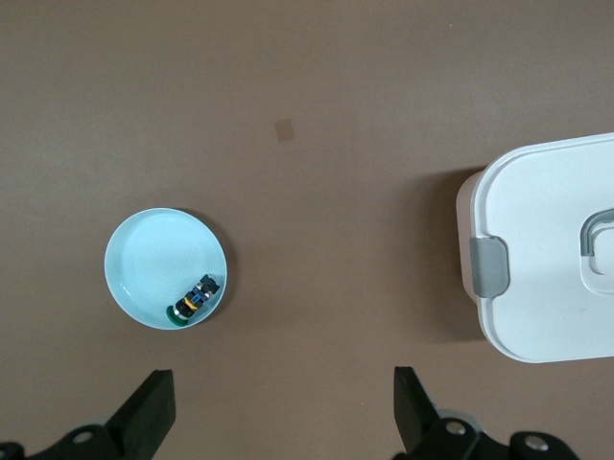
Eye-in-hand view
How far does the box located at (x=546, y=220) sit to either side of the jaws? Something like 252 mm right.
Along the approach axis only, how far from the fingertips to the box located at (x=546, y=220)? Approximately 219 mm.
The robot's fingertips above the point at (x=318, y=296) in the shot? No.
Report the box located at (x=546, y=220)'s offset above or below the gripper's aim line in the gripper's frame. Shift 57 mm up.
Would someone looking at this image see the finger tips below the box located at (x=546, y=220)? Yes.
